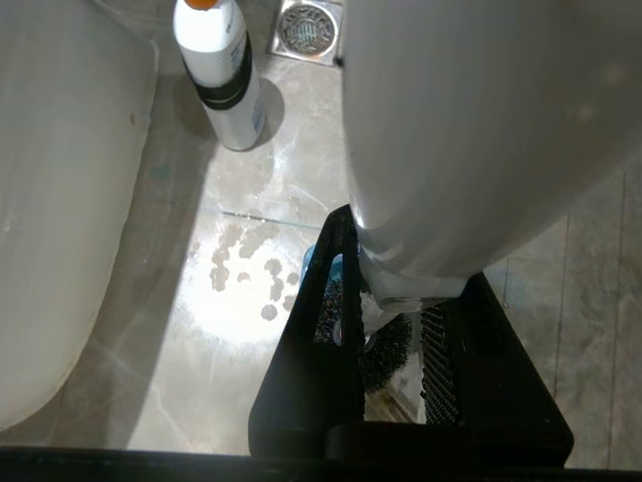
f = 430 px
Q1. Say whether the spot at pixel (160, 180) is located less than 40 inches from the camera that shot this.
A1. Yes

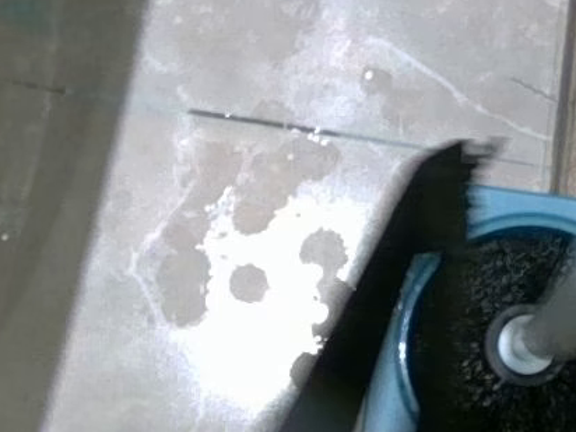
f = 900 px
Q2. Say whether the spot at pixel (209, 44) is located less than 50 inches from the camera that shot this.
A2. Yes

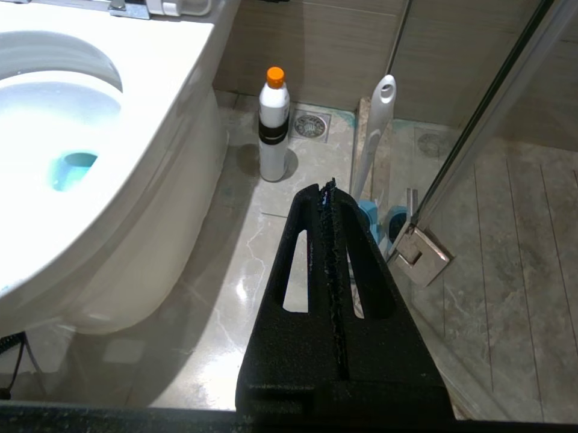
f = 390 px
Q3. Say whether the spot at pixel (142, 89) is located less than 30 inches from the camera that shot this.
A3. Yes

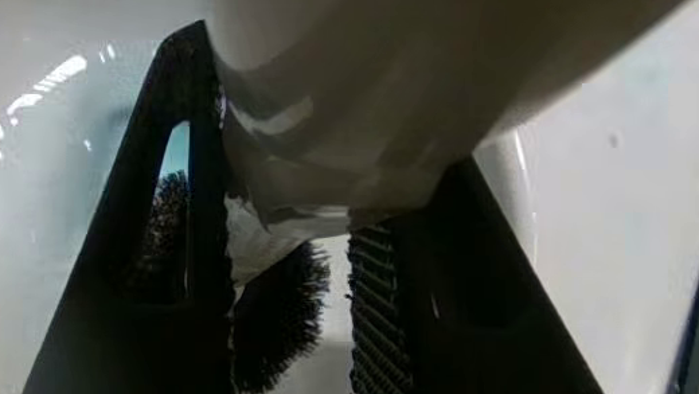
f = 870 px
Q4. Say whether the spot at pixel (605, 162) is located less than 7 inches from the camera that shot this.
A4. No

